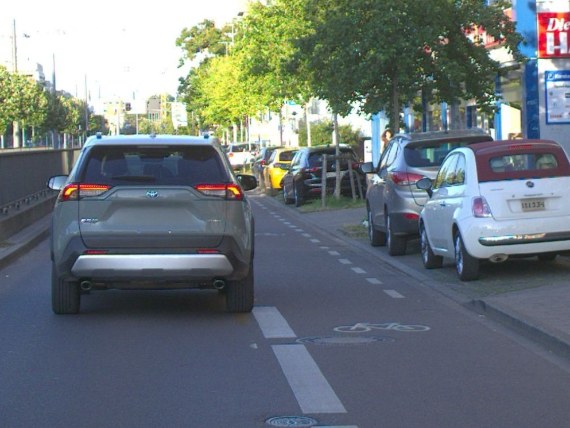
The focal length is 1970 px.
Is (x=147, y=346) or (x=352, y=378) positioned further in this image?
(x=147, y=346)

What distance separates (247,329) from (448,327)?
169 centimetres

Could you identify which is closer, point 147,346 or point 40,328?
point 147,346

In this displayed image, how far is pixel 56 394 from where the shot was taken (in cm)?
1221

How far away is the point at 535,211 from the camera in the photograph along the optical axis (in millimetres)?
21208

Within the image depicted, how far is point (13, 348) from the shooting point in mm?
15070

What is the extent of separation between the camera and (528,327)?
16185 millimetres

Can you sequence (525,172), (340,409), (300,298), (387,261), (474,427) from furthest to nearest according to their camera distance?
(387,261)
(525,172)
(300,298)
(340,409)
(474,427)

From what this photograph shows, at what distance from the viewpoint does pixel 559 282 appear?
20.4 m

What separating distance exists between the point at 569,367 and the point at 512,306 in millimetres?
3593

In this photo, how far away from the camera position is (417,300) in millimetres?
19330

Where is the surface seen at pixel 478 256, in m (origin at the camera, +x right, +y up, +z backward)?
(2.12, -0.46, -21.55)

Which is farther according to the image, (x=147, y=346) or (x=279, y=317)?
(x=279, y=317)

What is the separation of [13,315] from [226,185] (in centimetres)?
242

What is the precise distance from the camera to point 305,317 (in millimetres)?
17595

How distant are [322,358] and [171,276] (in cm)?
315

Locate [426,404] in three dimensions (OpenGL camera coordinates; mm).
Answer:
(835, -1117, -11625)

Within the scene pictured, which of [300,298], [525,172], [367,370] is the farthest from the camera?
[525,172]

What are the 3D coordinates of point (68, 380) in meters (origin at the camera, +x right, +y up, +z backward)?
(-1.43, -1.08, -12.95)

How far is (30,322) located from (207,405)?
6.08 m

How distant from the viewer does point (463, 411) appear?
11376 mm

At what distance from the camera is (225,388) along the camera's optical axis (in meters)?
12.4

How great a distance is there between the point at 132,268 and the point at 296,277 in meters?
6.38
